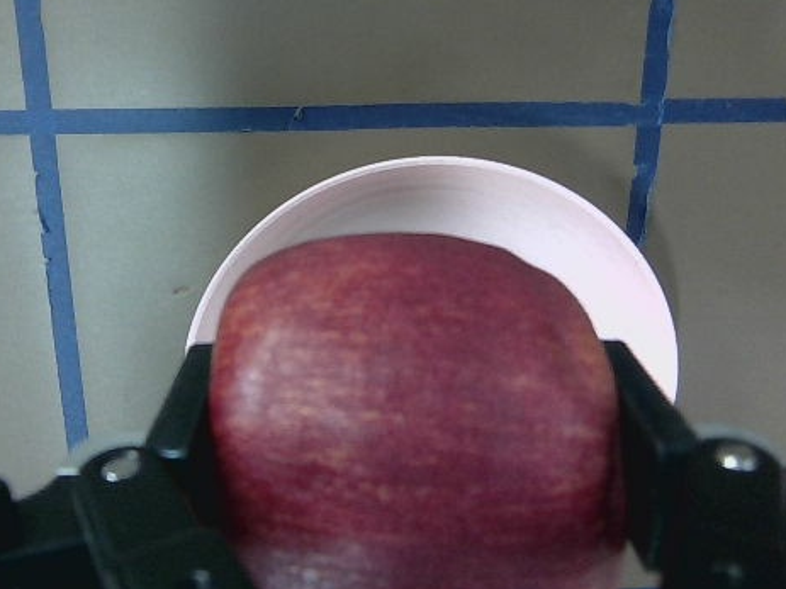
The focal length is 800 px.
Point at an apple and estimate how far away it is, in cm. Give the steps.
Location: (415, 401)
Edge pixels: (211, 415), (617, 415)
Size in the image = 617 - 211 = 406 px
Real size ≈ 6.5 cm
Distance = focal length · real size / size in the image = 800 · 6.5 / 406 = 12.8 cm
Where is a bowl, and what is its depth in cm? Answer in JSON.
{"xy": [479, 199], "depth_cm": 30.7}
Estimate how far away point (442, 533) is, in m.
0.117
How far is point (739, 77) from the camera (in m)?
0.309
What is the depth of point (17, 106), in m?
0.307
